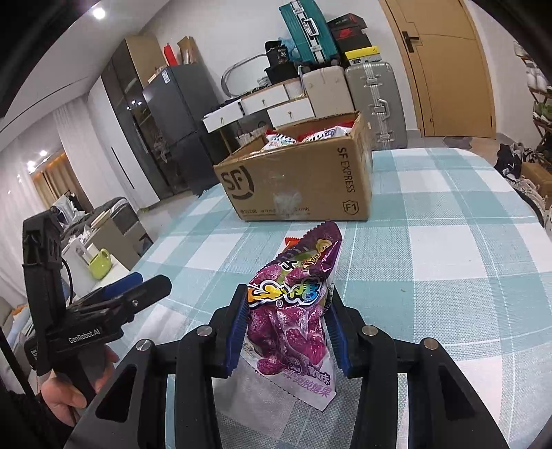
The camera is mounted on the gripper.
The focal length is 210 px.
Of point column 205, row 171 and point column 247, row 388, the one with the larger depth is point column 205, row 171.
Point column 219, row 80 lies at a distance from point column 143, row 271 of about 2.52 meters.
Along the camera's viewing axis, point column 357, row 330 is 0.08 meters out.
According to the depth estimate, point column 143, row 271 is 0.37 meters from the camera.
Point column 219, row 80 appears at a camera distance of 1.91 meters.
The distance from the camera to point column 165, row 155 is 2.41 meters.
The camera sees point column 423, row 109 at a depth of 1.51 meters.
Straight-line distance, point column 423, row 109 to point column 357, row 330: 2.40 meters.
